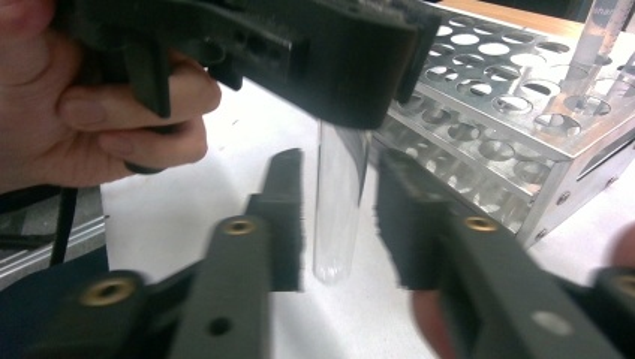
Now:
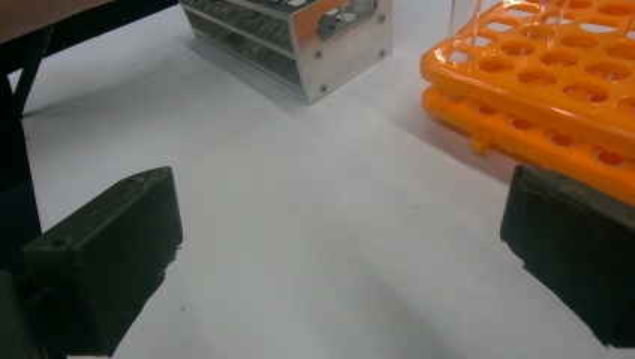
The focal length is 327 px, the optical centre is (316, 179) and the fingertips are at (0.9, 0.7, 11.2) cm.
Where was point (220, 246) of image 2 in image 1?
out of view
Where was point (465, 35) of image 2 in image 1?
out of view
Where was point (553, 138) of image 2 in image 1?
out of view
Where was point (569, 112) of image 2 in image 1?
out of view
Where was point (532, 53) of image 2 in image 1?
out of view
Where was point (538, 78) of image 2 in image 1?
out of view
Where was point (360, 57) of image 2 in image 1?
[592, 189]
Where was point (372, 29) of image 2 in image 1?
[622, 156]
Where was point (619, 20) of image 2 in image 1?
out of view
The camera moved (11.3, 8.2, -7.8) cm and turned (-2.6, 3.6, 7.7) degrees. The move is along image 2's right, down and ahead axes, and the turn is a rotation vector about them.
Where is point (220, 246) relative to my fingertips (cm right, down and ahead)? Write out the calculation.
Same point in image 1: out of view, so can't triangulate
Depth ≈ 19.3 cm
Right of the camera = (x - centre x) · depth / focal length = (220 - 316) · 19.3 / 327 = -5.7 cm
Down from the camera = (y - centre y) · depth / focal length = (246 - 179) · 19.3 / 327 = 4.0 cm
Offset = (right, down, depth) - fingertips = (-5.7, 4.0, 19.3) - (0.9, 0.7, 11.2) = (-6.6, 3.3, 8.1) cm
Would closing now pinch that exact spot? no
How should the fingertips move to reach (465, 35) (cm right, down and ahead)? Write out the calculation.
Same point in image 1: out of view, so can't triangulate
Depth ≈ 19.5 cm
Right of the camera ≈ 9.0 cm
Down from the camera ≈ -8.7 cm
Offset = (right, down, depth) - fingertips = (9.0, -8.7, 19.5) - (0.9, 0.7, 11.2) = (8.1, -9.4, 8.3) cm
Would closing now pinch that exact spot? no
